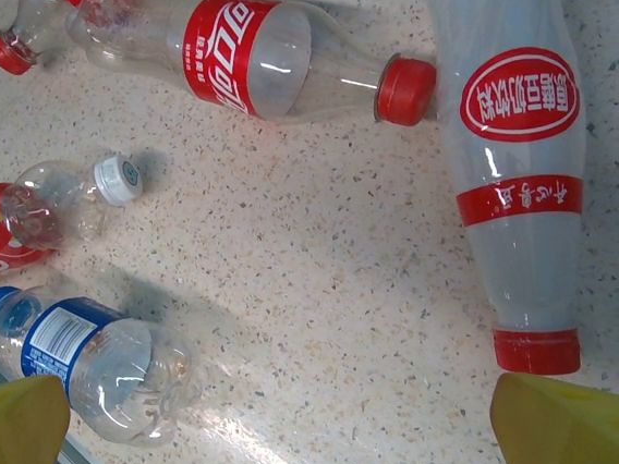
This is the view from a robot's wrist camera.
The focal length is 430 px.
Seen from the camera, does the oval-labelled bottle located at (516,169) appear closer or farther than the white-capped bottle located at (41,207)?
closer
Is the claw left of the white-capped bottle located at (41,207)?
nope
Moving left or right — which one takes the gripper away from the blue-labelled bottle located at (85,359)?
right
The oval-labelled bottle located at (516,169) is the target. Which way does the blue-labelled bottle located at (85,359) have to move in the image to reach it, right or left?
right
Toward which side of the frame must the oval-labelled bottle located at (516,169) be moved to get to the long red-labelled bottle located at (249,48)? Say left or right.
left
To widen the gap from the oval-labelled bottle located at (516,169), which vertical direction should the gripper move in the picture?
down
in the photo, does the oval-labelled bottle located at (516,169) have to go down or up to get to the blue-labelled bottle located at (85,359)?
down
